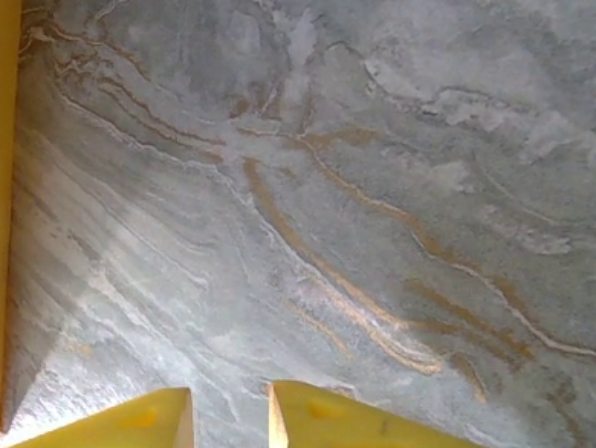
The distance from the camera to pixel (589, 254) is 3.6 inches.
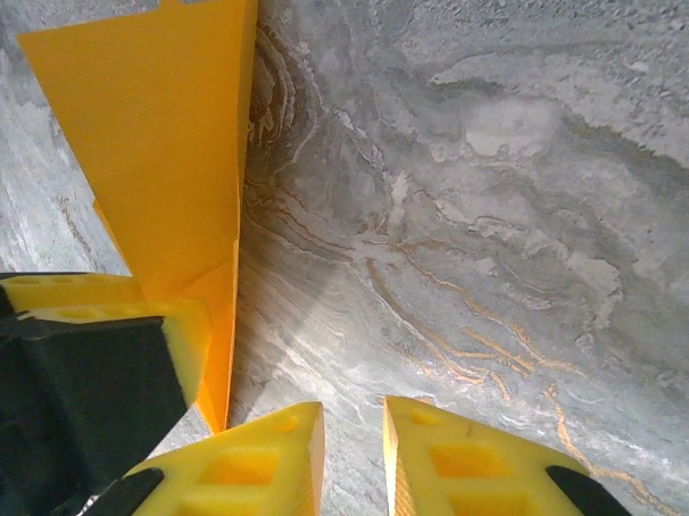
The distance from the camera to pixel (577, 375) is 4.4 inches.
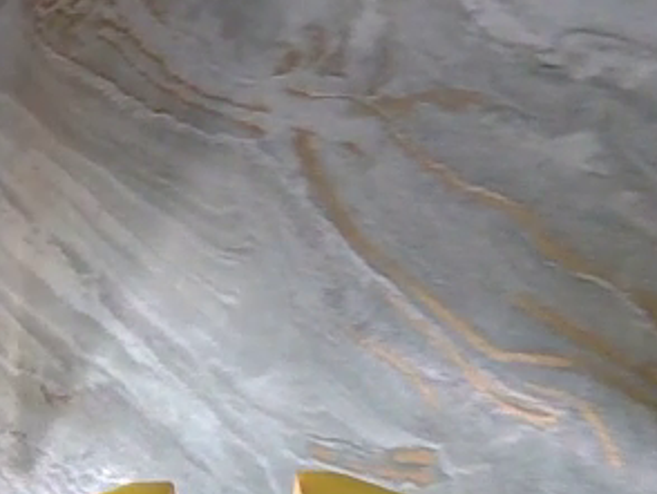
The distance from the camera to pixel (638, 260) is 4.1 inches.
